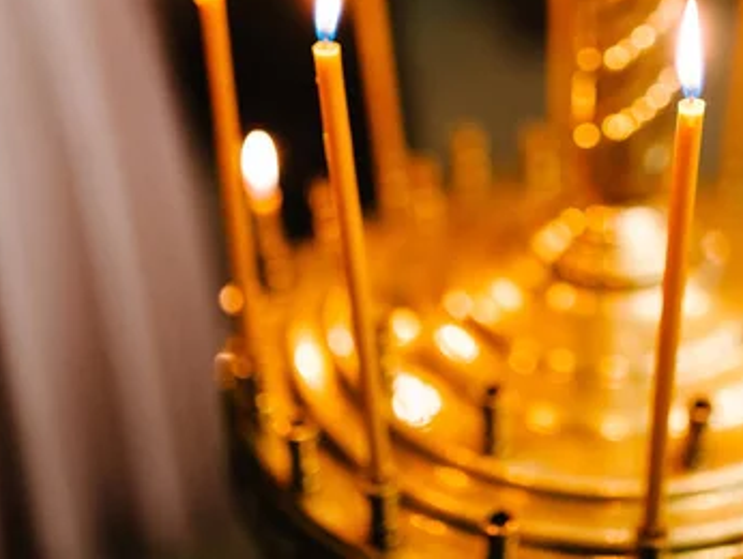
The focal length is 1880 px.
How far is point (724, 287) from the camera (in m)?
0.80
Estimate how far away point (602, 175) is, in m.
0.80
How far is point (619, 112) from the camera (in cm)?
78.4
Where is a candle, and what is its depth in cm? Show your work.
Position in the image: (675, 252)
Edge pixels: (645, 540), (696, 7)
Size in the image = sqrt((696 - 645)^2 + (540 - 7)^2) = 535 px
Real size: about 18.0 cm
Distance = focal length * real size / size in the image = 1880 * 18.0 / 535 = 63.3 cm
